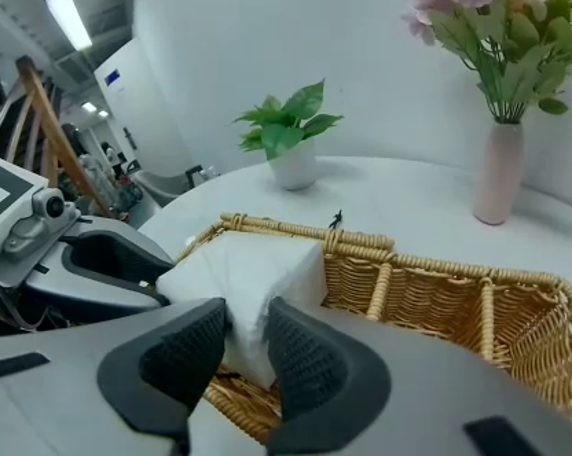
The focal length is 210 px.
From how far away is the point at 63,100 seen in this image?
1.999m

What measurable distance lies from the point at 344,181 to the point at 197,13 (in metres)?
0.942

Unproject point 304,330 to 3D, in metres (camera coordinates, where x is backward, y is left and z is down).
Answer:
(-0.088, -0.009, 0.044)

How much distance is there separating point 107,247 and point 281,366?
0.174 metres

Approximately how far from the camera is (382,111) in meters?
0.379

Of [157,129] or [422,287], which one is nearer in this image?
[422,287]

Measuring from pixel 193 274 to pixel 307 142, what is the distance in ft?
1.013

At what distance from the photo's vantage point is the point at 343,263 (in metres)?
0.166

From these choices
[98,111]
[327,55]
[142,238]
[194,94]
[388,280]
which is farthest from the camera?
[98,111]

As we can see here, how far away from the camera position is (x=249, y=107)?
2.396 ft

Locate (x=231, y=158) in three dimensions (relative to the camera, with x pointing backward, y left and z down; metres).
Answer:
(-1.194, 0.328, -0.425)

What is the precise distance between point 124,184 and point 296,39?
10.475 feet

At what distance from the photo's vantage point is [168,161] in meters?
2.359

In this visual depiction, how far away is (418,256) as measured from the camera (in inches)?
9.53

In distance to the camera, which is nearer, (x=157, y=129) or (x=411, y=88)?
(x=411, y=88)

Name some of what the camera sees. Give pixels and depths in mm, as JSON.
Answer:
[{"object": "tissue", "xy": [244, 268], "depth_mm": 126}]

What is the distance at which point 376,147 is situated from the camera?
17.68 inches

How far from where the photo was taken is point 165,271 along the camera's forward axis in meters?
0.152
